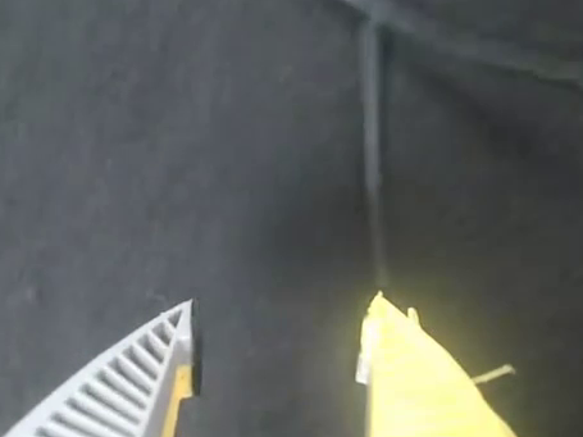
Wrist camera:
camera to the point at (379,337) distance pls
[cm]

11.0cm or so.

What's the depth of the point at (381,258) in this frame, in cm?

16.1cm from the camera.

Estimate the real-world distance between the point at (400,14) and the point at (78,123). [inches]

Somewhere around 3.5in.

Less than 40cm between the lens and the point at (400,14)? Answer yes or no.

yes

